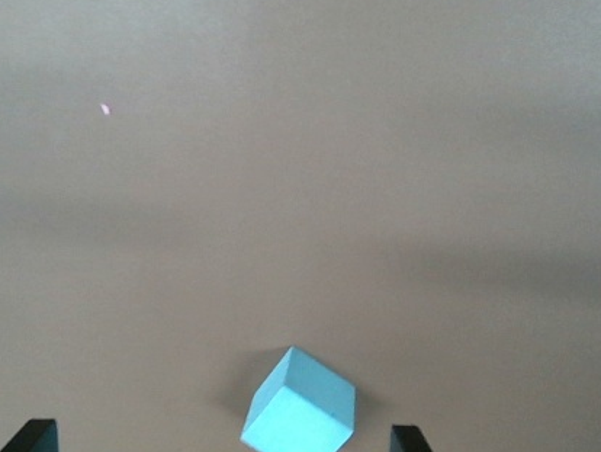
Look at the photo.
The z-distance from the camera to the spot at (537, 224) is 405 millimetres.
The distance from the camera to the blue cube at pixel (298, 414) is 404 millimetres.
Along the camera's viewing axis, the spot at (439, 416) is 459 millimetres out.
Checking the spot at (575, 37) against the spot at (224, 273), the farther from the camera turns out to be the spot at (224, 273).
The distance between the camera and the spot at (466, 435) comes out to 462 millimetres.
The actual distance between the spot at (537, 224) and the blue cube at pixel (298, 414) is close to 216 millimetres.
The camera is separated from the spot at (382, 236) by 418 millimetres.
